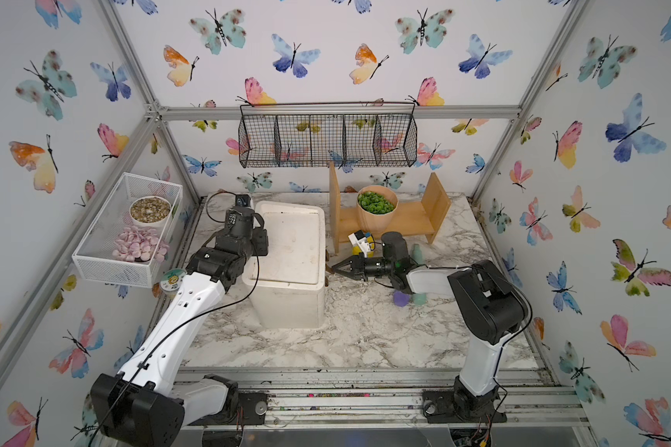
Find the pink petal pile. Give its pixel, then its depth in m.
(133, 243), 0.638 m
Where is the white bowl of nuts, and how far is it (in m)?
(145, 211), 0.732 m
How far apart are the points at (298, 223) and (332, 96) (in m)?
0.439
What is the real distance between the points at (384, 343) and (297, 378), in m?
0.269
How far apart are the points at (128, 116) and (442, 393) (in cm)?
121.9
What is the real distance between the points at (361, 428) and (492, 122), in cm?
102.7
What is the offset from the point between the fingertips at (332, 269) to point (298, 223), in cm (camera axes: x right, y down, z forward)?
-9.7, -13.8, -3.6
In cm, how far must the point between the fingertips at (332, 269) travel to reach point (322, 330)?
18.8
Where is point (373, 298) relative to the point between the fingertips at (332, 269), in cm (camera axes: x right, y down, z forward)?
14.0, 10.4, 7.9
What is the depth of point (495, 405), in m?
0.749
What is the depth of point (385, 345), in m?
0.861
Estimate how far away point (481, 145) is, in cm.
106.4
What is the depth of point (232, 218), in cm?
55.6
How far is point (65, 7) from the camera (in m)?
0.652
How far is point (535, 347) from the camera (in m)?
0.882
